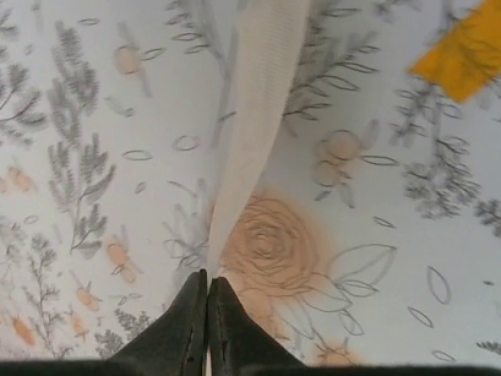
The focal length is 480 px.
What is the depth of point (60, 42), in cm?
17.3
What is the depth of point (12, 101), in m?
0.204
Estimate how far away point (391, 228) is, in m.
0.139
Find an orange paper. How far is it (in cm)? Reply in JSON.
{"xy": [496, 34], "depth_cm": 10.3}
